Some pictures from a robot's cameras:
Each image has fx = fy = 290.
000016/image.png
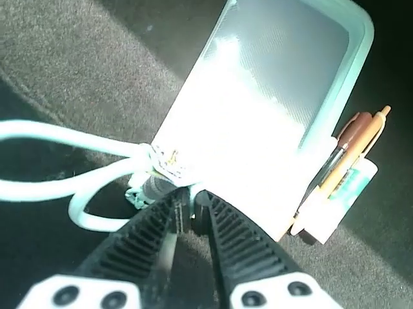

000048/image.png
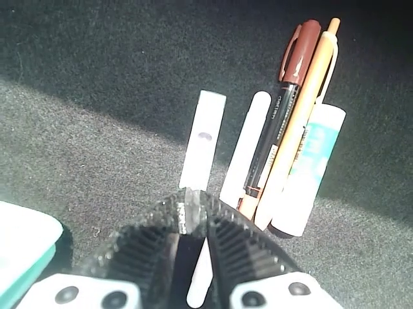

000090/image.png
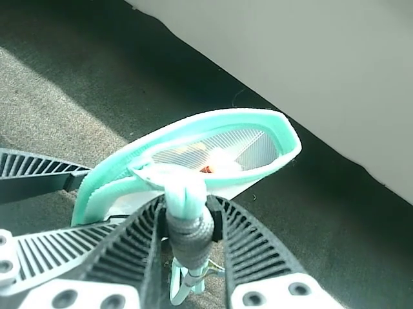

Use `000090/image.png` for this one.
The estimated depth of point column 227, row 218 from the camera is 113 millimetres.
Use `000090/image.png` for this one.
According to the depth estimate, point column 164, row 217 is 117 millimetres from the camera.
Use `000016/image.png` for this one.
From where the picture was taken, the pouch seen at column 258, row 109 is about 268 millimetres away.
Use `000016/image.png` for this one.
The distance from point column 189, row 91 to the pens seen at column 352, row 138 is 153 millimetres.
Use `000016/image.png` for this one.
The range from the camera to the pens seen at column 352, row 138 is 267 millimetres.
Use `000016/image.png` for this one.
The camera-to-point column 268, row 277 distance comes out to 80 millimetres.
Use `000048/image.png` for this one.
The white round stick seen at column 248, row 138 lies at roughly 191 millimetres from the camera.
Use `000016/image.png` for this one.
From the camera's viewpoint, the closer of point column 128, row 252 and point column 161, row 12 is point column 128, row 252.
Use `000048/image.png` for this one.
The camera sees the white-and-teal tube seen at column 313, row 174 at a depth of 185 millimetres.
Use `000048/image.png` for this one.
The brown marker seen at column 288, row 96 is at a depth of 188 millimetres.
